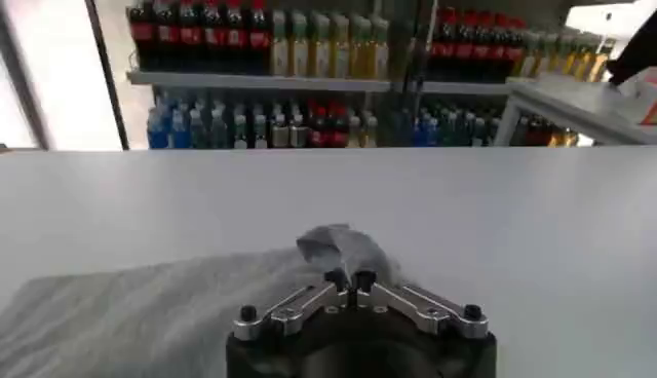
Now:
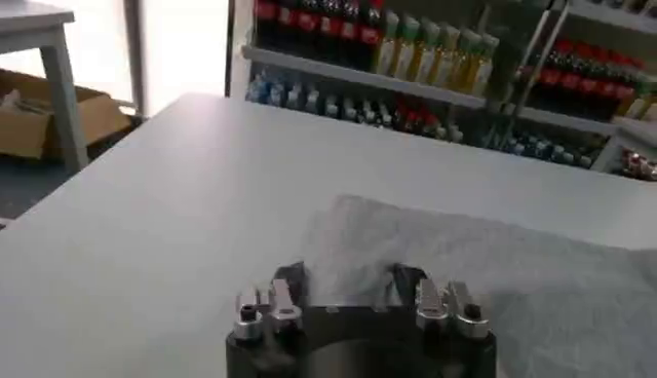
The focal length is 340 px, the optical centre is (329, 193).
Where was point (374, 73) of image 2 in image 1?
[273, 76]
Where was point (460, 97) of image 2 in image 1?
[365, 83]
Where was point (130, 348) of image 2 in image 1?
out of view
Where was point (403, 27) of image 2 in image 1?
[292, 24]
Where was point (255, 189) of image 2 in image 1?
[40, 267]
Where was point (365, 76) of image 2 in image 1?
[267, 80]
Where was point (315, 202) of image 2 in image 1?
[113, 266]
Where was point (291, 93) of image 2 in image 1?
[193, 113]
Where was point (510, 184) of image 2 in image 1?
[363, 184]
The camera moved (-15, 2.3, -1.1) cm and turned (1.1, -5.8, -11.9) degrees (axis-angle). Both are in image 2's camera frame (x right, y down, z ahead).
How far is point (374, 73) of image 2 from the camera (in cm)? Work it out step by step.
Match in image 1: (273, 76)
Lens distortion: small
Without the rotation = (273, 76) rotated by (-1.1, 5.8, 11.9) degrees = (332, 79)
Disparity in x = 332 − 374 = -42 px
Pixels from centre = 332 − 329 = 3 px
Depth = (focal length × move right − pixels from centre × move ahead) / disparity = (340 × (-15) − 3 × (-1.1)) / (-42) = (-5100 − (-3.3)) / (-42) = -5096.7 / (-42) = 121.3 cm
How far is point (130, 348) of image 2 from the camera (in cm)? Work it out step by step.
Match in image 1: out of view, so can't triangulate
Depth ≈ 16.7 cm
